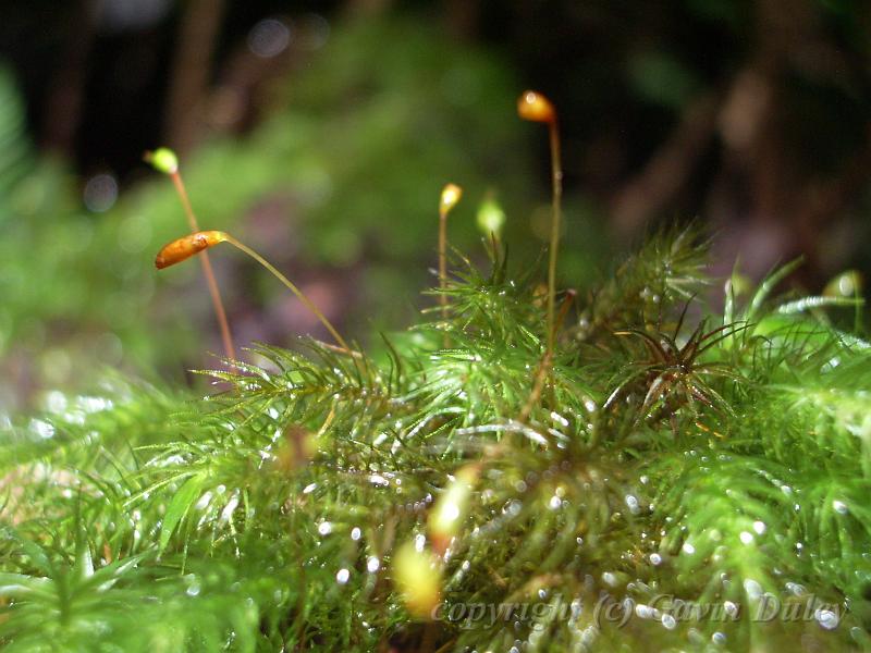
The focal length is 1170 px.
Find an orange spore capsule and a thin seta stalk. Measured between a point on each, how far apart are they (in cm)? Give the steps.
Orange spore capsule: at (187, 247), depth: about 6.8 cm
Thin seta stalk: at (548, 116), depth: about 6.9 cm
Gap in the image plane: about 2.2 cm
Depth gap = 6.9 - 6.8 = 0.1 cm
Total distance = sqrt(gap in the image plane^2 + depth gap^2) = sqrt(2.2^2 + 0.1^2) = 2.2 cm
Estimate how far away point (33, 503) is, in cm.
7.2
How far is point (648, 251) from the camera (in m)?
0.075
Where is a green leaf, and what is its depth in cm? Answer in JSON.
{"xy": [180, 507], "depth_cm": 6.3}
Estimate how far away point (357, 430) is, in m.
0.067
